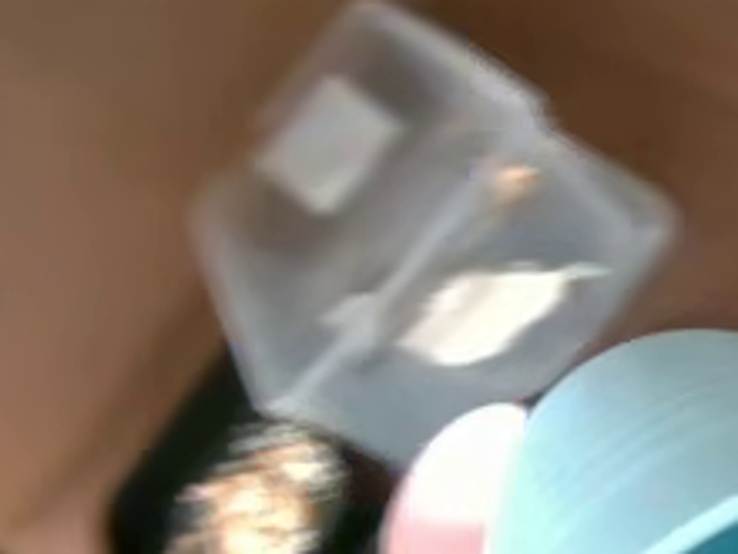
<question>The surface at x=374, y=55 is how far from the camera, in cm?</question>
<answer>72.7 centimeters</answer>
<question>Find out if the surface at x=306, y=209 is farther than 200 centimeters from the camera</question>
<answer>No</answer>
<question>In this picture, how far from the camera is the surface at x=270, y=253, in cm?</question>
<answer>74.3 centimeters</answer>
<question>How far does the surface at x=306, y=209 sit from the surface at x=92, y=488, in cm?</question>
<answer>33.8 centimeters</answer>
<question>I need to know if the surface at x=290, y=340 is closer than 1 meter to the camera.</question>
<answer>Yes</answer>
